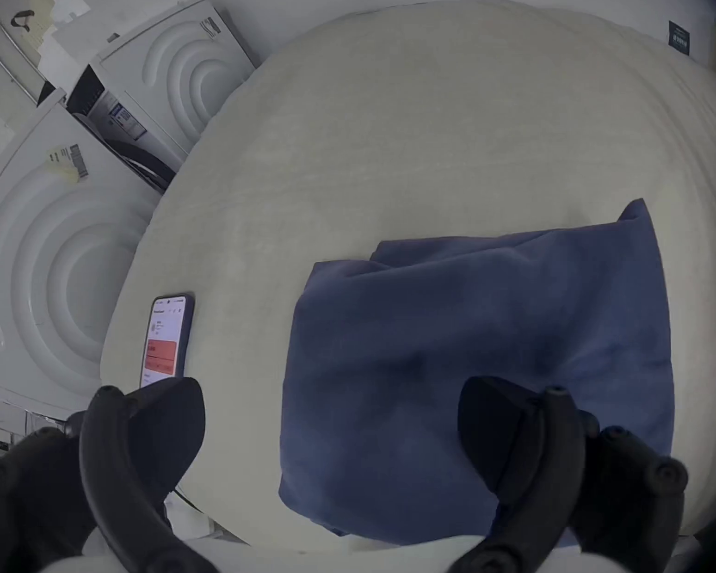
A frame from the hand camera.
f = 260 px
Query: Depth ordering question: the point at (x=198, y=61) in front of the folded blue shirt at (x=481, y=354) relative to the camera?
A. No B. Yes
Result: A. No
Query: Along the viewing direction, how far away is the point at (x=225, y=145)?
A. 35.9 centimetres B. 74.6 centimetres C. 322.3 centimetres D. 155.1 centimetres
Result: A. 35.9 centimetres
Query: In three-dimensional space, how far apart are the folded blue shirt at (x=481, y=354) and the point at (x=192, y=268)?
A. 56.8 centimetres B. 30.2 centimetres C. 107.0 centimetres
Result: B. 30.2 centimetres
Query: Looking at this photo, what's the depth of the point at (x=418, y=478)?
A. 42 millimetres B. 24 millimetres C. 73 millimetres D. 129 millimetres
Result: D. 129 millimetres
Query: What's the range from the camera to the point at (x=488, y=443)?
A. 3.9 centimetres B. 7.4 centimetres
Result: B. 7.4 centimetres
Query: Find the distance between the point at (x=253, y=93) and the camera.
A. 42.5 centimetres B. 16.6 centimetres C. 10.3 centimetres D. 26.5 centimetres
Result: A. 42.5 centimetres
